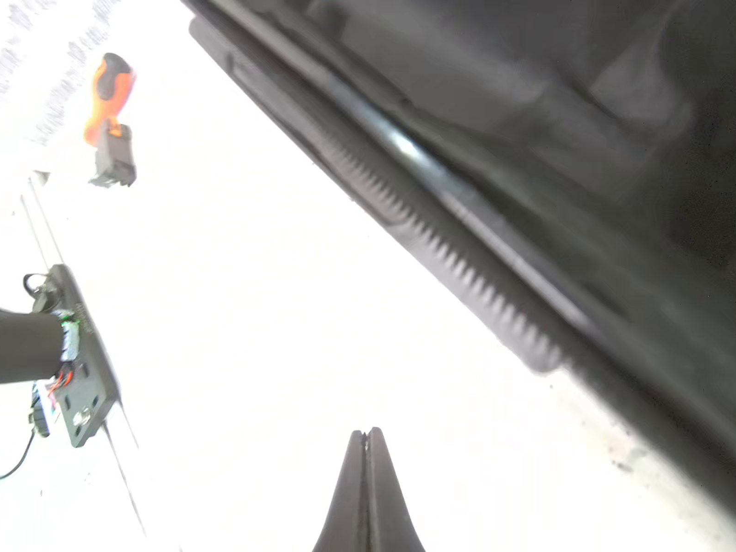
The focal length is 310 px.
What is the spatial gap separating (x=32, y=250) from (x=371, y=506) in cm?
55.4

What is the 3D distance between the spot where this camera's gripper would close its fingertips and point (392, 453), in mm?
83

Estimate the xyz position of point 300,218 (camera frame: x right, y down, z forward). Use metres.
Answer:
(-0.047, -0.038, 0.213)

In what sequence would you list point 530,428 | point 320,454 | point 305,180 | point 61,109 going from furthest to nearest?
point 61,109 → point 305,180 → point 320,454 → point 530,428

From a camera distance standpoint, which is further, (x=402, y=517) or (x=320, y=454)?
(x=320, y=454)

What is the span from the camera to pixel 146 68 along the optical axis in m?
0.322

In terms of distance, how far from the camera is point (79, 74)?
1.424 feet

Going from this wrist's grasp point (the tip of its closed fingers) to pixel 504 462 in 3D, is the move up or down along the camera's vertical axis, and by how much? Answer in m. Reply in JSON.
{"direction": "down", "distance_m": 0.031}

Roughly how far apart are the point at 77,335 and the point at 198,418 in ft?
0.600

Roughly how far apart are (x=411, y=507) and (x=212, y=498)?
150 mm

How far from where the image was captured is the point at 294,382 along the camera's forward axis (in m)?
0.200

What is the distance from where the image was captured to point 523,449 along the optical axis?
0.470 ft

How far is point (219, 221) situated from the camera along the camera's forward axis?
0.813ft

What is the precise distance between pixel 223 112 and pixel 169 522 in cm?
30.8

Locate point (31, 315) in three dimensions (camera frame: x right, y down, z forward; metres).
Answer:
(-0.334, 0.036, 0.299)

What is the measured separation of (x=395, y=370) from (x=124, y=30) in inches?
18.87

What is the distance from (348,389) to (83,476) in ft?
0.958

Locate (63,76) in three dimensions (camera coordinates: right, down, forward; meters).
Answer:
(-0.432, -0.263, 0.423)

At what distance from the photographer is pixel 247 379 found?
21.8 cm

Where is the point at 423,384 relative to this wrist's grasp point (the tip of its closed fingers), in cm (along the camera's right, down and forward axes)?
(3.1, 0.4, 6.9)

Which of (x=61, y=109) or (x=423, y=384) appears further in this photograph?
(x=61, y=109)

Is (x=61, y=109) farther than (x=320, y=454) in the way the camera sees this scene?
Yes

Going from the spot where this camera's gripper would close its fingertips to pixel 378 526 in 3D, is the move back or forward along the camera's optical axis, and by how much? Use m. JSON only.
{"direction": "back", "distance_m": 0.032}

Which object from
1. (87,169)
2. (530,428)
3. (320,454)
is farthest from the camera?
(87,169)

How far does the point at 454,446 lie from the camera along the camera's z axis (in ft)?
0.510

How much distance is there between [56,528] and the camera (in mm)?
287

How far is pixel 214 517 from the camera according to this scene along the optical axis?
21.5 centimetres
